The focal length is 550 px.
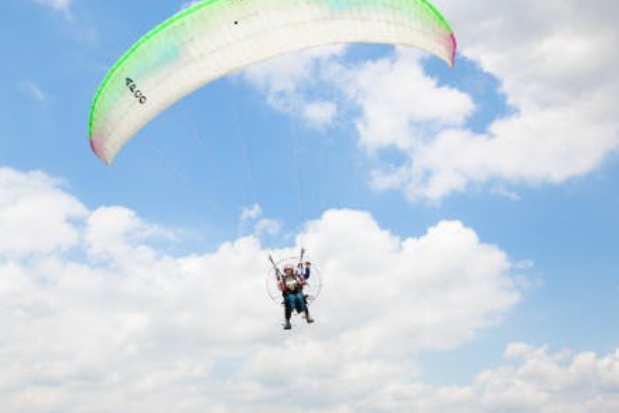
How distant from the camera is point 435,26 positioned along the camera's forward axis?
49.0 feet

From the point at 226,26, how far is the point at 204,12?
662 mm

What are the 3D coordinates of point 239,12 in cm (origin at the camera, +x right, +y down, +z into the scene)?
(-178, -491, 1385)

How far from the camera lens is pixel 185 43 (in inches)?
559

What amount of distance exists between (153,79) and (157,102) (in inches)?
32.9

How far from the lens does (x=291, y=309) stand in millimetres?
16477

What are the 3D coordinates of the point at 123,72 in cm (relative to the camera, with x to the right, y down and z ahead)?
(-503, -362, 1469)

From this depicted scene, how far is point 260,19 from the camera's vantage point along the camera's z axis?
14.1 metres

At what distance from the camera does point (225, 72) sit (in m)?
15.3

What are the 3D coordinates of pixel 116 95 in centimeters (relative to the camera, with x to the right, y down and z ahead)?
(-540, -312, 1521)

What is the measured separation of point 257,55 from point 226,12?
5.02 ft

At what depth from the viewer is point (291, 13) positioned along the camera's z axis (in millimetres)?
14166

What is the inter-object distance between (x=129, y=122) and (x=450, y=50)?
9.37 metres

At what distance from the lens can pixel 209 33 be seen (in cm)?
1413

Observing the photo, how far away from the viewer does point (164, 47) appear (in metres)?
14.2

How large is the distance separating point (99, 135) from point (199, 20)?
194 inches

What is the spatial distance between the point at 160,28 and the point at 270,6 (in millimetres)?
2873

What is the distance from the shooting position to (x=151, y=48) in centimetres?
1422
